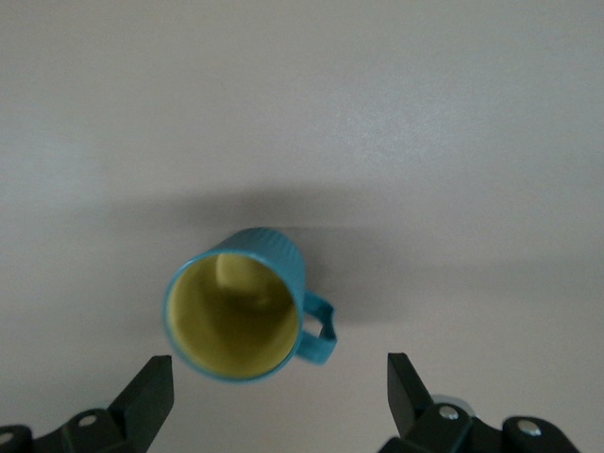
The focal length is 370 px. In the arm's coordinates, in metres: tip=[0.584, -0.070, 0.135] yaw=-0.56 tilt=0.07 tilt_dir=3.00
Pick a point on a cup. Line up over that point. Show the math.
Cup: pixel (238, 302)
Where the gripper would land: (292, 309)
Offset right in the image: about -0.053 m
Offset up in the image: about -0.023 m
Image right, in the arm's axes = (cos(yaw), sin(yaw)) = (cos(-0.56), sin(-0.56)) = (0.847, -0.531)
Image up, in the arm's axes = (-sin(yaw), cos(yaw)) = (0.531, 0.847)
Move = offset right * image right + offset up * image up = -0.053 * (0.847, -0.531) + (-0.023) * (0.531, 0.847) = (-0.057, 0.009) m
New position = tip + move = (0.584, -0.070) + (-0.057, 0.009) = (0.527, -0.061) m
Distance to move = sqrt((-0.057)^2 + 0.009^2) = 0.058 m
Already lined up (within 0.02 m)? 0.058 >= 0.02, so no
